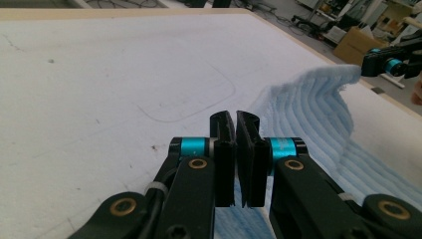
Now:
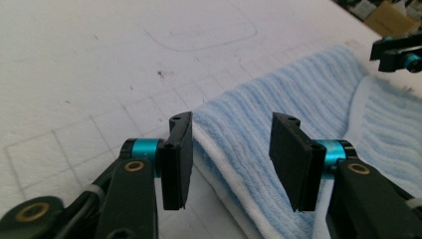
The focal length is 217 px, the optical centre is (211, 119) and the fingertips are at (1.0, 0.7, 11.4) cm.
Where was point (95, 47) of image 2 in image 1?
[97, 131]
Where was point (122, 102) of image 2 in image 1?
[124, 181]
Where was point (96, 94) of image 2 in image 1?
[101, 177]
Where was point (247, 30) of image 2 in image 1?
[226, 90]
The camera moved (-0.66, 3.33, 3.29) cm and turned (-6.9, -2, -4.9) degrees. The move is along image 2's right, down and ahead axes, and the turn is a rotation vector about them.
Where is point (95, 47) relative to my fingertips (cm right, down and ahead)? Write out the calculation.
Match in image 1: (97, 131)
Lens distortion: small
Corrected for the turn = (97, 131) rotated by (6.9, 2, 4.9) degrees = (107, 96)
Disparity in y = 96 - 47 = 49 px
Pixels from centre = 96 - 119 = -23 px
Depth = (focal length * move down - pixels from centre * move ahead) / disparity = (217 * 3.33 - (-23) * 3.29) / 49 = (722.61 - (-75.67)) / 49 = 798.28 / 49 = 16.3 cm
Right of the camera = (x - centre x) * depth / focal length = (95 - 211) * 16.3 / 217 = -8.7 cm
Down from the camera = (y - centre y) * depth / focal length = (47 - 119) * 16.3 / 217 = -5.4 cm
From the fingertips = (right, down, depth) - fingertips = (-8.7, -5.4, 16.3) - (1.0, 0.7, 11.4) = (-9.7, -6.1, 4.9) cm
Is that point where the fingertips would close? no
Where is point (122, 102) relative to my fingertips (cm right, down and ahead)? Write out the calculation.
Match in image 1: (124, 181)
Lens distortion: small
Corrected for the turn = (124, 181) rotated by (6.9, 2, 4.9) degrees = (131, 146)
Disparity in y = 146 - 102 = 44 px
Pixels from centre = 146 - 119 = 27 px
Depth = (focal length * move down - pixels from centre * move ahead) / disparity = (217 * 3.33 - 27 * 3.29) / 44 = (722.61 - 88.83) / 44 = 633.78 / 44 = 14.4 cm
Right of the camera = (x - centre x) * depth / focal length = (122 - 211) * 14.4 / 217 = -5.9 cm
Down from the camera = (y - centre y) * depth / focal length = (102 - 119) * 14.4 / 217 = -1.1 cm
From the fingertips = (right, down, depth) - fingertips = (-5.9, -1.1, 14.4) - (1.0, 0.7, 11.4) = (-6.9, -1.8, 3.0) cm
Is that point where the fingertips would close? no
